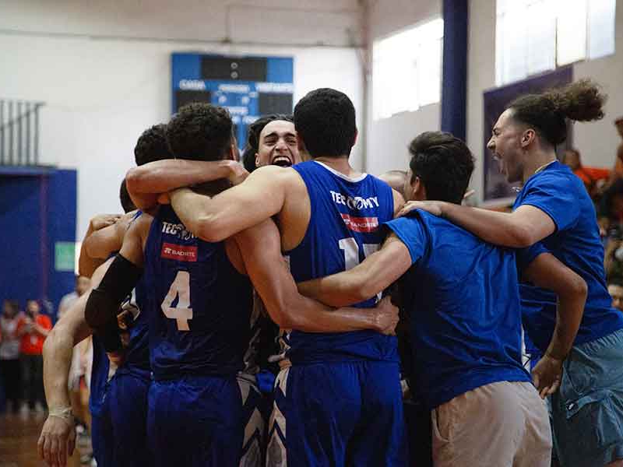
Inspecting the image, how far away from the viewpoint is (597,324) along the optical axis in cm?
404

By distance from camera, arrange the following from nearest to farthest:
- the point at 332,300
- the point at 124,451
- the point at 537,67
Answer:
the point at 332,300 < the point at 124,451 < the point at 537,67

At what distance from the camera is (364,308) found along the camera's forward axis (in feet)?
10.9

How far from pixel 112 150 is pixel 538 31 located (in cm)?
922

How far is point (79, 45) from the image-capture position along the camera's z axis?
19817 millimetres

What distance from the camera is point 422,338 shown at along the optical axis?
3.36 m

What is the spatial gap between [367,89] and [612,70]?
8040mm

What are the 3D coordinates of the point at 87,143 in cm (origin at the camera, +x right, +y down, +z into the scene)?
(-465, -187, 1991)

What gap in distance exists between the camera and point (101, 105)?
19954mm

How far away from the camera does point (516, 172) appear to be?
4.02 m

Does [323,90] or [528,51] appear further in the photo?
[528,51]

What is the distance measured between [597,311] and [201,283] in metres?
1.72

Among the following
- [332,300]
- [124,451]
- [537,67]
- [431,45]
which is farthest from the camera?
[431,45]

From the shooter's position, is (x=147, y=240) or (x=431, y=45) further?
(x=431, y=45)

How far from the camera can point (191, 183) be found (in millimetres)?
3361

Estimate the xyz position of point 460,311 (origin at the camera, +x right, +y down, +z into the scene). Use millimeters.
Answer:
(516, 271, 3309)

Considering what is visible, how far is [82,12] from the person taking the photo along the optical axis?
19.8m

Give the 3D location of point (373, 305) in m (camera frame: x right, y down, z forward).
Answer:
(0.22, 0.25, 3.36)

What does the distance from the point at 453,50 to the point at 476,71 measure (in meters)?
0.59

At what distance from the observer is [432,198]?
3512 millimetres

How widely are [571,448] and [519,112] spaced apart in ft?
4.74

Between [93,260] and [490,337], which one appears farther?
[93,260]

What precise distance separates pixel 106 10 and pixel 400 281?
58.3ft
